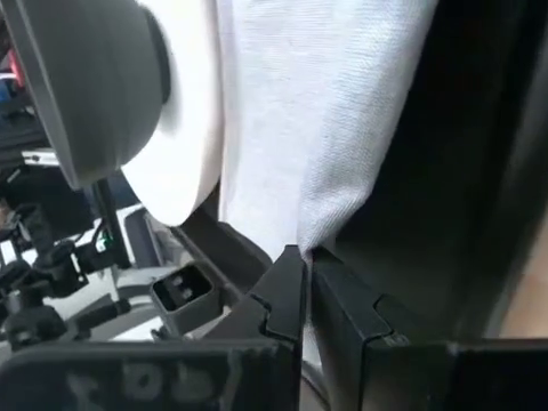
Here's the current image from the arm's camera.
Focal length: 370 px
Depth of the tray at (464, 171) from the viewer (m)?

The tray at (464, 171) sits about 0.100 m away.

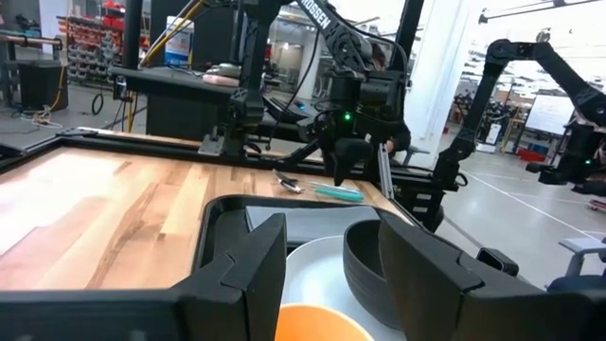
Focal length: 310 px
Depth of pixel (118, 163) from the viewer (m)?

Pixel (118, 163) sits about 0.640 m away.

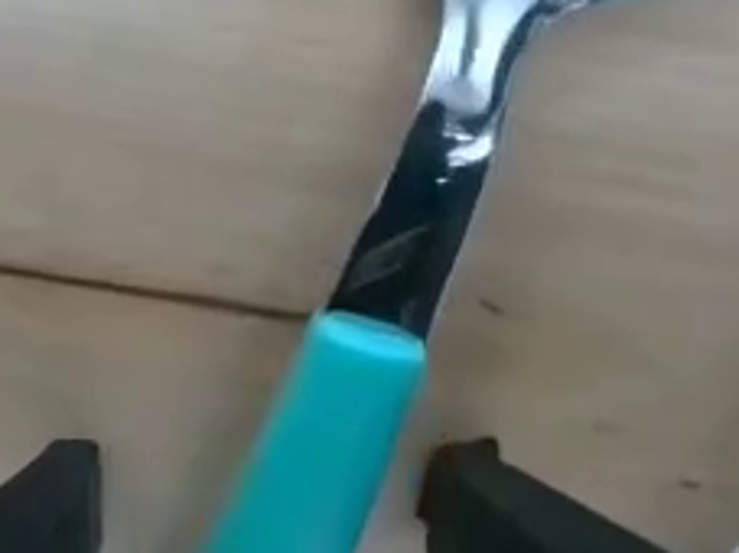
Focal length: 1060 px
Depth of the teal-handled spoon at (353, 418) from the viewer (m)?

The teal-handled spoon at (353, 418) sits about 0.092 m away.

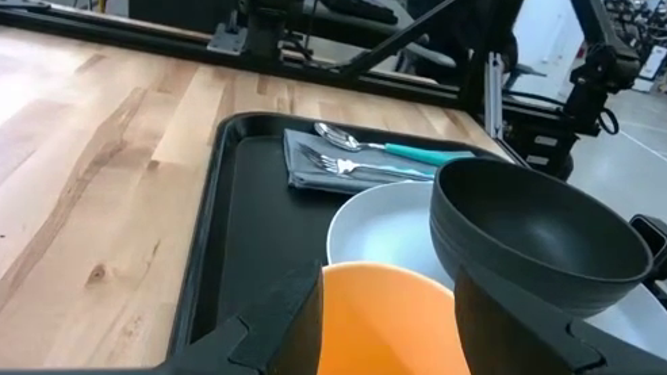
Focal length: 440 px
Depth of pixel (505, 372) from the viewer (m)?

Pixel (505, 372) sits about 0.075 m away.

